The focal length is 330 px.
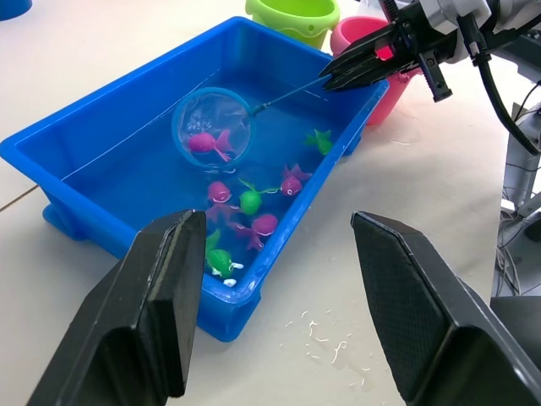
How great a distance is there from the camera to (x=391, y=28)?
27.0 centimetres

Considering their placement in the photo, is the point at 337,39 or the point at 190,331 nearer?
the point at 190,331

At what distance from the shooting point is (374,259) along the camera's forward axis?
8.5 cm

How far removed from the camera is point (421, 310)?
0.202 feet

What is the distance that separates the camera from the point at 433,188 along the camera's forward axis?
37.7 cm

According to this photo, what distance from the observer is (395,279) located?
7.2 cm

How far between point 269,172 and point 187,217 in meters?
0.241

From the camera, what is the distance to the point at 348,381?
0.232 meters

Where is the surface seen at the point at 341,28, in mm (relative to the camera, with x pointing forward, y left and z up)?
(387, -84, 203)

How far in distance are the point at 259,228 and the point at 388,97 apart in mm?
220

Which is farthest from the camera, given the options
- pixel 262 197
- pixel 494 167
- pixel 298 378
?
pixel 494 167

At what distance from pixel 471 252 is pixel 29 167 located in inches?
14.84

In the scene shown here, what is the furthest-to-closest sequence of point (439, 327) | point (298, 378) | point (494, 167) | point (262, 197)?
point (494, 167), point (262, 197), point (298, 378), point (439, 327)

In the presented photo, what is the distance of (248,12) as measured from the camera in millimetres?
395

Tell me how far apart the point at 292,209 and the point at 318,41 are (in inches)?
10.56

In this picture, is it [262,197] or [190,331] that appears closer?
[190,331]

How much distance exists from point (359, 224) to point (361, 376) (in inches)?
7.34

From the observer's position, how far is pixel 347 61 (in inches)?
11.92

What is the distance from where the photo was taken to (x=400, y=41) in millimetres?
270

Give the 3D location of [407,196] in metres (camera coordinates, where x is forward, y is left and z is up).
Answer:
(0.360, -0.148, 0.006)

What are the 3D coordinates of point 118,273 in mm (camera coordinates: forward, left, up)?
(62, 28, -13)

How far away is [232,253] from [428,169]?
0.268 meters

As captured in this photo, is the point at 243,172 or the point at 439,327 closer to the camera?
the point at 439,327
